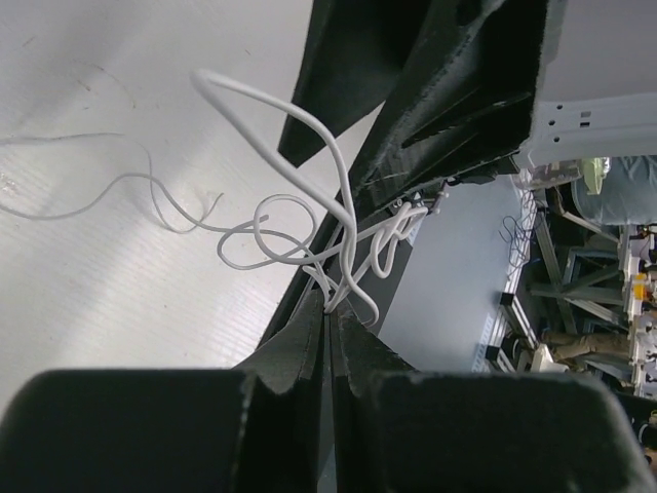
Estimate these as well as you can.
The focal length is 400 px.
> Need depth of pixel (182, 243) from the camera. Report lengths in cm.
31.0
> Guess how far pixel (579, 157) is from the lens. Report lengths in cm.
42.0
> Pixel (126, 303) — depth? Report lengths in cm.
28.1
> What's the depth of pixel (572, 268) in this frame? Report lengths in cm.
388.0
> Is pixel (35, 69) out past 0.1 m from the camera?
yes
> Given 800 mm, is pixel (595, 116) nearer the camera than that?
yes
